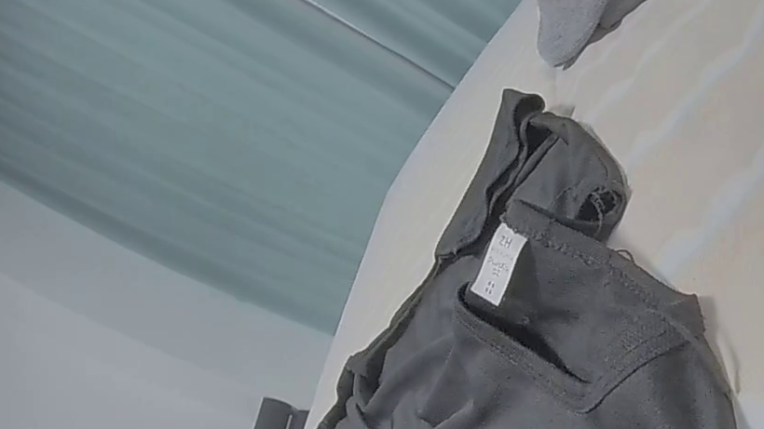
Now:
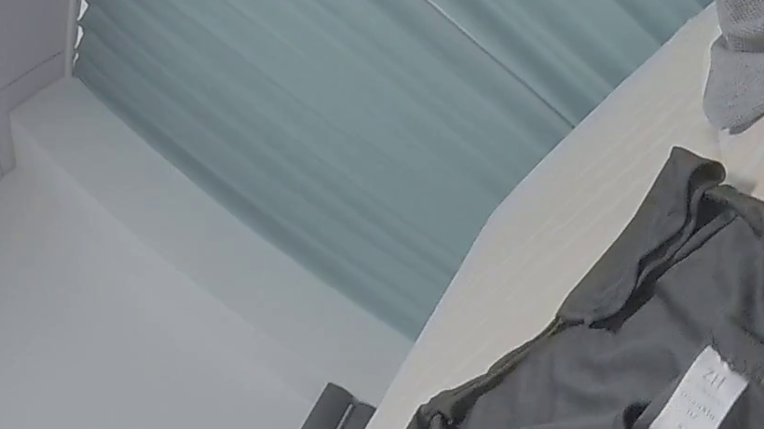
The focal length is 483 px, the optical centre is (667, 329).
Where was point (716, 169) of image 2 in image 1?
[535, 101]
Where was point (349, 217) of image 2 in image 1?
[249, 226]
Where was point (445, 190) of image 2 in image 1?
[339, 179]
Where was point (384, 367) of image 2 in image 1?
[311, 368]
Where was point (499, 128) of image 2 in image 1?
[381, 107]
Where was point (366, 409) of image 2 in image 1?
[302, 414]
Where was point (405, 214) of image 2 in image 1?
[304, 212]
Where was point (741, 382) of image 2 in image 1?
[523, 241]
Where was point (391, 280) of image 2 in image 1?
[304, 281]
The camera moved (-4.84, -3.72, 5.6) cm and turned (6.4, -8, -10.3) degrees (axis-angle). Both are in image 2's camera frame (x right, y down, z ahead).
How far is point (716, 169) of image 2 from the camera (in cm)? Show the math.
Match in image 1: (535, 101)
Lens distortion: too large to triangulate
Depth ~ 27.6 cm
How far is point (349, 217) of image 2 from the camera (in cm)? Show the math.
Match in image 1: (249, 226)
Lens distortion: too large to triangulate
Depth ~ 197.9 cm
